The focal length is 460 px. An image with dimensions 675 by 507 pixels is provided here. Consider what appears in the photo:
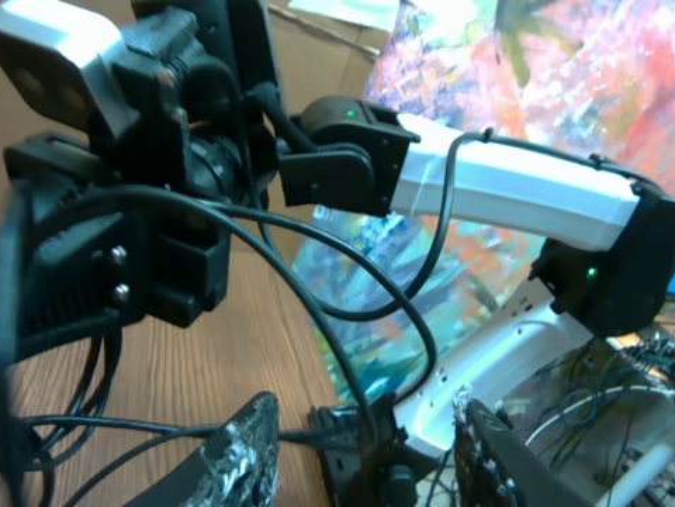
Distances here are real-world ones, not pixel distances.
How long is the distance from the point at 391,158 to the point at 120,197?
0.503 ft

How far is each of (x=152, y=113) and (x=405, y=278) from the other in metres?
0.972

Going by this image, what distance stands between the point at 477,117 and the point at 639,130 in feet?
1.570

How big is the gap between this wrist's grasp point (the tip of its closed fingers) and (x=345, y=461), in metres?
0.521

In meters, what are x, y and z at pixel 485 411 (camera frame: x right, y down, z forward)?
(0.027, 0.029, 0.081)

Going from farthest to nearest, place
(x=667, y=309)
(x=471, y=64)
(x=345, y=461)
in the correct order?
(x=667, y=309) → (x=471, y=64) → (x=345, y=461)

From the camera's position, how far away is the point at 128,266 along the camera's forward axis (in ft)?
0.676

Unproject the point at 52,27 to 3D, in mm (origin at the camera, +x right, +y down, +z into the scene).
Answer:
(-97, -77, 163)

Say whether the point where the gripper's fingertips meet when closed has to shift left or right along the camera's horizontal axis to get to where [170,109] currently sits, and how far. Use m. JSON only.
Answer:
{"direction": "left", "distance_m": 0.072}

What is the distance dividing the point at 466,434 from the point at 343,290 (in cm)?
100.7

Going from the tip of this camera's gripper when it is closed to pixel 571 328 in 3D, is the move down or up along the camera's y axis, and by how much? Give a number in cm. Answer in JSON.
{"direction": "down", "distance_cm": 2.9}

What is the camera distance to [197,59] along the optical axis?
0.737ft

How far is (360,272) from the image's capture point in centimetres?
107.0

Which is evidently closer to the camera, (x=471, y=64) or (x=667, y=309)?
(x=471, y=64)

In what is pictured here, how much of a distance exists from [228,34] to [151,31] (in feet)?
0.199

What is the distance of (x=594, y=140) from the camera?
1054 mm

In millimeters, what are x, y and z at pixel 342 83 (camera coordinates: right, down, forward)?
(10, -299, 807)

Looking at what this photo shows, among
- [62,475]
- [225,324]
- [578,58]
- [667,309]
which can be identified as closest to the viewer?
[62,475]

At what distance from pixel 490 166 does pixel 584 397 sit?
1212mm

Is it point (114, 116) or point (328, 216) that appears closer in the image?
point (114, 116)

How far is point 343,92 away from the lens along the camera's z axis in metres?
0.816

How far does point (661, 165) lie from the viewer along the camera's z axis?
115.9cm

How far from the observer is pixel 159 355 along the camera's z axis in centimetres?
63.9

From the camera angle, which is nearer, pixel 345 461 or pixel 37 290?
pixel 37 290

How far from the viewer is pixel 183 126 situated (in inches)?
7.58

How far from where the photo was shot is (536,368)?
394 millimetres

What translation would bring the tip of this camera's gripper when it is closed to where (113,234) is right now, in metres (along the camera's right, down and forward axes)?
(-0.098, -0.042, 0.099)
